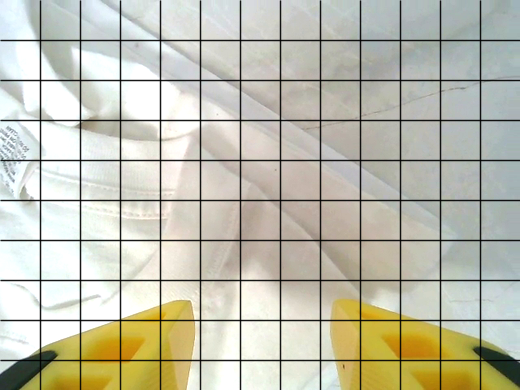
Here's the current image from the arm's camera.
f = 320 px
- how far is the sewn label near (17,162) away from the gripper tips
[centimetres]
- 10.7 cm.
